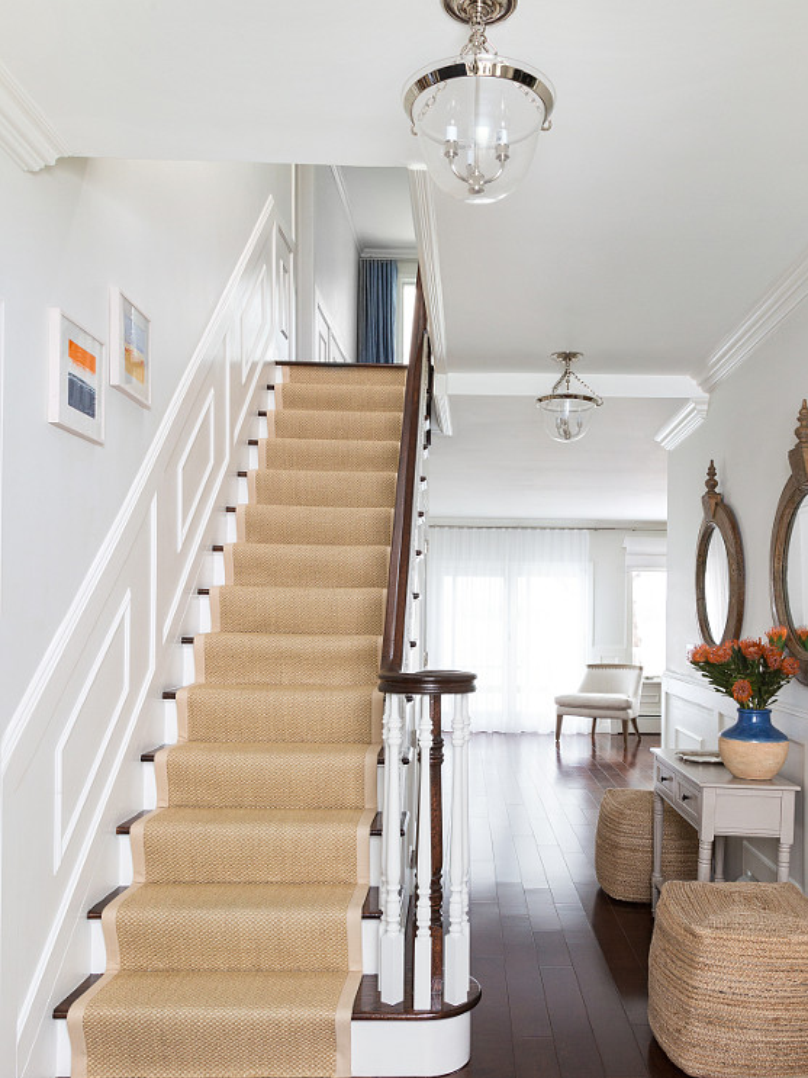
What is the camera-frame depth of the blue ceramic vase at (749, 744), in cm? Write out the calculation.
Edges: (753, 709), (753, 780)
True size parallel to the image plane ≈ 23.8 cm
Size in pixels = 780 - 709 = 71 px
Focal length ≈ 950 px
Distance from the camera = focal length · true size / size in pixels = 950 · 23.8 / 71 = 318.5 cm
